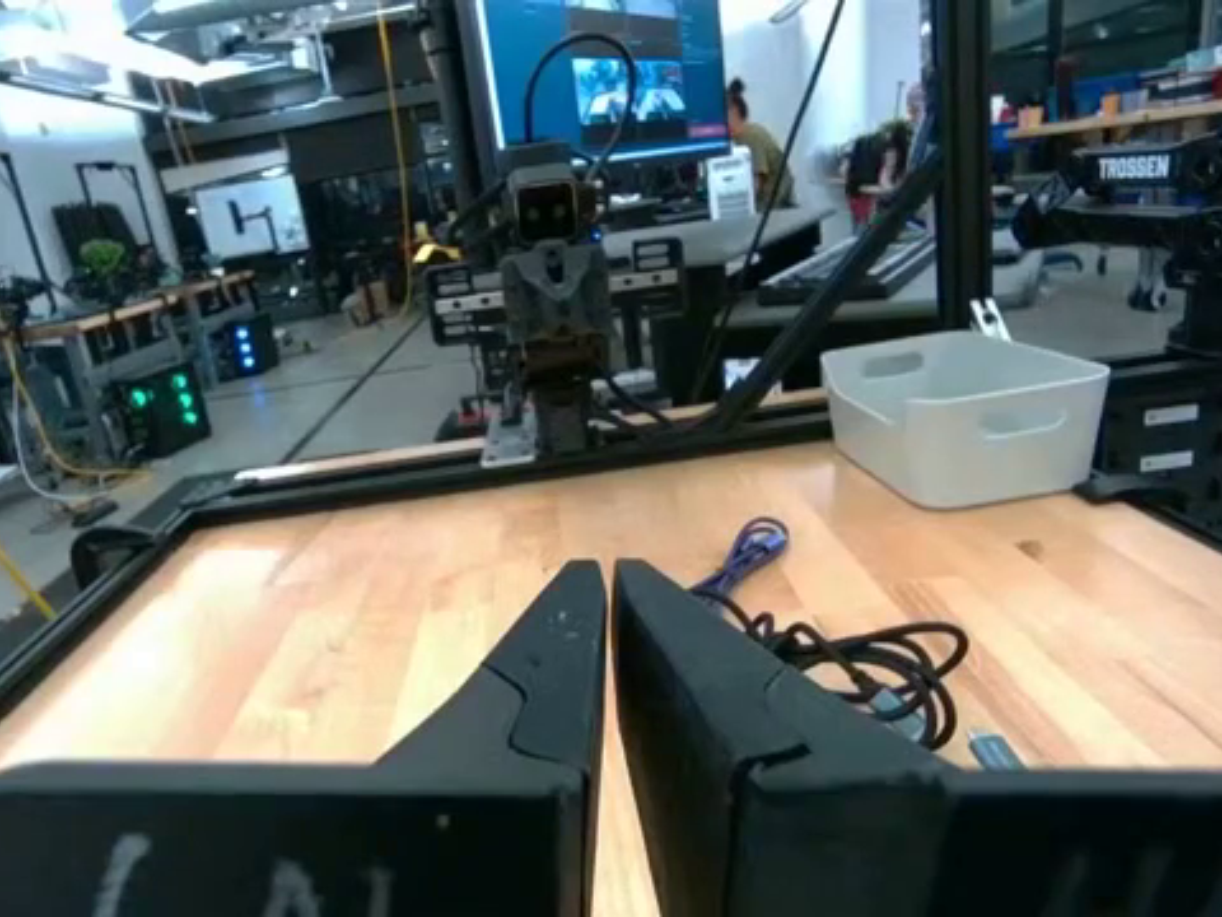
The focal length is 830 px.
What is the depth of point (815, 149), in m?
5.026
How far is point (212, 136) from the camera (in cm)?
535.5
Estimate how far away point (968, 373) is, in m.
0.700
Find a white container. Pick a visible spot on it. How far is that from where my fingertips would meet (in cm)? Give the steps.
Where the fingertips would meet: at (602, 610), depth ≈ 11.0 cm
White container: at (963, 408), depth ≈ 53.9 cm
Ahead = object depth − fingertip depth = 53.9 − 11.0 = 42.9 cm
Right of the fingertips ≈ 27.7 cm
Down from the fingertips ≈ -5.7 cm
Straight-line distance = √(ahead² + right² + down²) = √(42.9² + 27.7² + (-5.7)²) = 51.4 cm
